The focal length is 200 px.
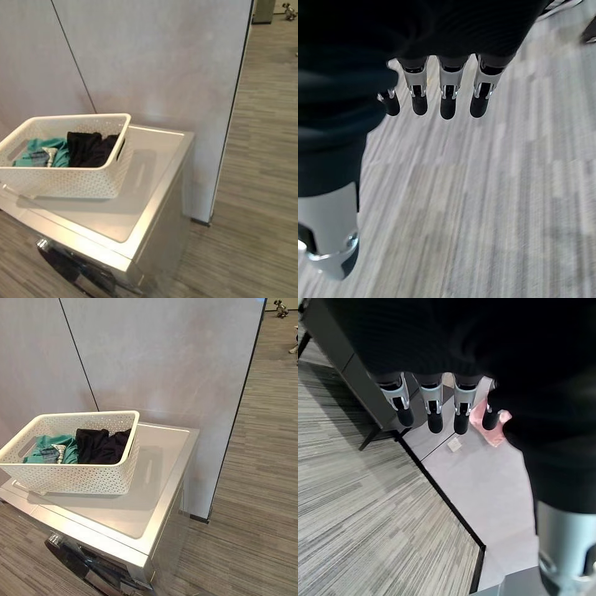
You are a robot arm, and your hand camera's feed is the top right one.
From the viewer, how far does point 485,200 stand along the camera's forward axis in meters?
0.71

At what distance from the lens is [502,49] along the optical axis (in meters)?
0.08

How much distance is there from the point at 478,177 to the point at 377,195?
1.786ft

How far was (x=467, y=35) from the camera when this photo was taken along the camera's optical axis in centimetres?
6.7

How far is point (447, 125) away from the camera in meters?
0.99

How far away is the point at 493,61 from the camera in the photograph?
9.7cm

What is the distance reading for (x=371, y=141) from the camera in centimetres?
125.3

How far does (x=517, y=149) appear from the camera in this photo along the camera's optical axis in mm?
753

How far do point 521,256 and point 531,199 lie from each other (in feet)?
0.56

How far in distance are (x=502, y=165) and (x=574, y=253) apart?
332 millimetres

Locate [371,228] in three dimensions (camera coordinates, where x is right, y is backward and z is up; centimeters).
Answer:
(-35.6, -88.8, -37.3)

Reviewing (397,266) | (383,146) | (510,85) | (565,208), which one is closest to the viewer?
(565,208)

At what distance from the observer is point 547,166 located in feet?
2.21

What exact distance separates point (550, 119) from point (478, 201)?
0.40 meters

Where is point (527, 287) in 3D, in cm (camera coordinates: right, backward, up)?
(21.8, -53.5, -37.6)

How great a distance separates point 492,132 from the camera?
84.4 cm

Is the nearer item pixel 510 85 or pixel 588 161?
pixel 588 161

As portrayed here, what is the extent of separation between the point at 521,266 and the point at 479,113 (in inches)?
22.23

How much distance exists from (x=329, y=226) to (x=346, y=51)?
1.95 inches

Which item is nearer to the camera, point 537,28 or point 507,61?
point 507,61

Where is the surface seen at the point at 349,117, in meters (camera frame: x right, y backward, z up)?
(-0.025, -0.048, 0.008)

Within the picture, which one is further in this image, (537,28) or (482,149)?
(537,28)

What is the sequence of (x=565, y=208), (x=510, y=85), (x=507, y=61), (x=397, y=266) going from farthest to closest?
1. (x=510, y=85)
2. (x=397, y=266)
3. (x=565, y=208)
4. (x=507, y=61)
